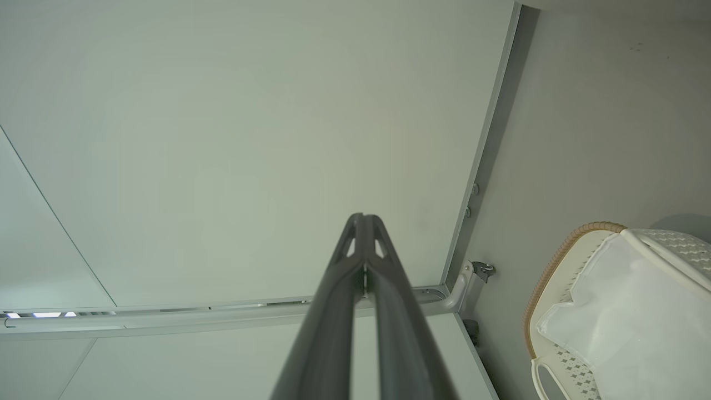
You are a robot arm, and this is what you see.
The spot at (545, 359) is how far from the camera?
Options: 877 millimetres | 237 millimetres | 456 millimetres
456 millimetres
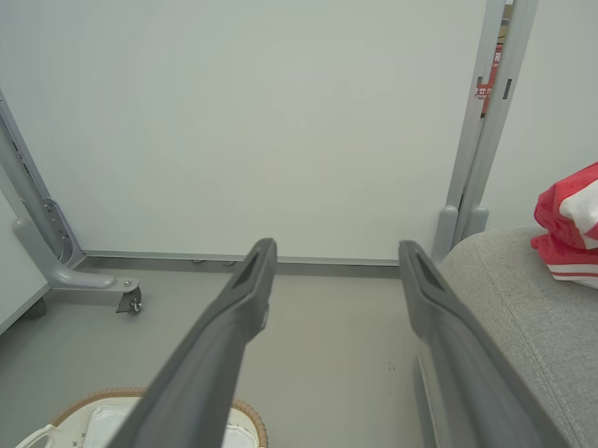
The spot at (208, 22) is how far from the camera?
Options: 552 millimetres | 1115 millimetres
552 millimetres
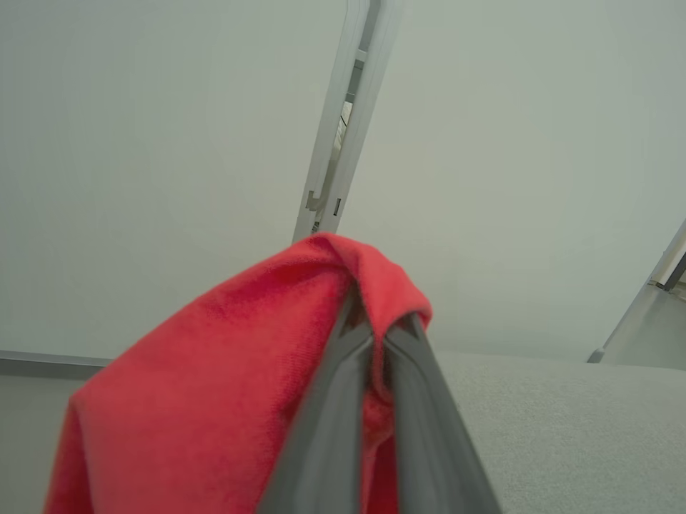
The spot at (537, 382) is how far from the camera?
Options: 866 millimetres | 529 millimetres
529 millimetres
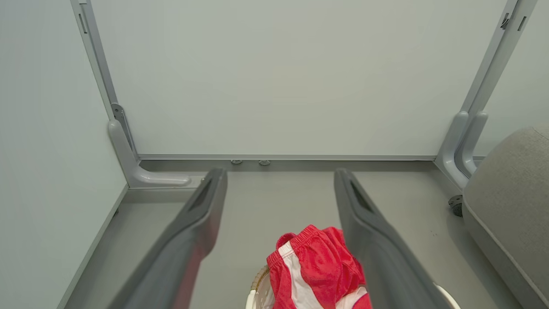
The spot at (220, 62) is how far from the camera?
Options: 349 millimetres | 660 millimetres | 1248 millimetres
660 millimetres
